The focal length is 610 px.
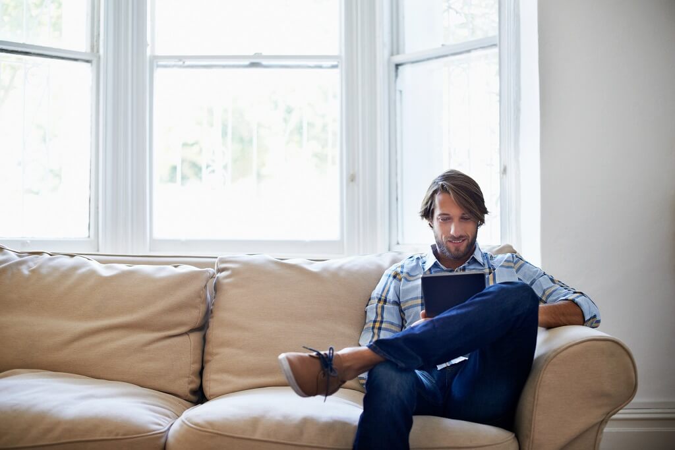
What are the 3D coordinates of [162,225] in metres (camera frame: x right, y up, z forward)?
(-0.88, 0.00, 3.06)

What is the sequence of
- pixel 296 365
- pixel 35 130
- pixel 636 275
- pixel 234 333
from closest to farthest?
pixel 296 365
pixel 234 333
pixel 636 275
pixel 35 130

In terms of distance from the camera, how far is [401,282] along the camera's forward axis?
6.74 feet

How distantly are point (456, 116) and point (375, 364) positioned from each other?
1.62 metres

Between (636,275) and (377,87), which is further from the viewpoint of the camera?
(377,87)

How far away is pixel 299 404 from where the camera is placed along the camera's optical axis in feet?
5.55

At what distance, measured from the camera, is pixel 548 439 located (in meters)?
1.55

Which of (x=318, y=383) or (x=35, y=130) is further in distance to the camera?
(x=35, y=130)

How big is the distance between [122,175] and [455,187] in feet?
5.70

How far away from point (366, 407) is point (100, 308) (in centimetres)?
104

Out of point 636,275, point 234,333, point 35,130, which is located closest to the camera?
point 234,333

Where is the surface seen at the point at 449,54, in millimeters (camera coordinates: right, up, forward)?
(530, 804, 2863)

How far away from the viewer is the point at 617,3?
8.11ft

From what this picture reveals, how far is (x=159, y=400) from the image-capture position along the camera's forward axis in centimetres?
182

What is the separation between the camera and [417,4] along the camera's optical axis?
2957 mm

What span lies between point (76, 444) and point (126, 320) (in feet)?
1.68

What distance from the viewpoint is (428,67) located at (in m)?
2.94

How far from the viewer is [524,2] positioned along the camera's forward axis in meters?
2.61

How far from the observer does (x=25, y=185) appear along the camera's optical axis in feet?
9.65

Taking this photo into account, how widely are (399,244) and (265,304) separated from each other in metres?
1.13

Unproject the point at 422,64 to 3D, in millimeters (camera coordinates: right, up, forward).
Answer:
(411, 781, 2951)

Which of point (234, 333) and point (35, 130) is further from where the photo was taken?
point (35, 130)

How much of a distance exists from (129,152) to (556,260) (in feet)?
6.73
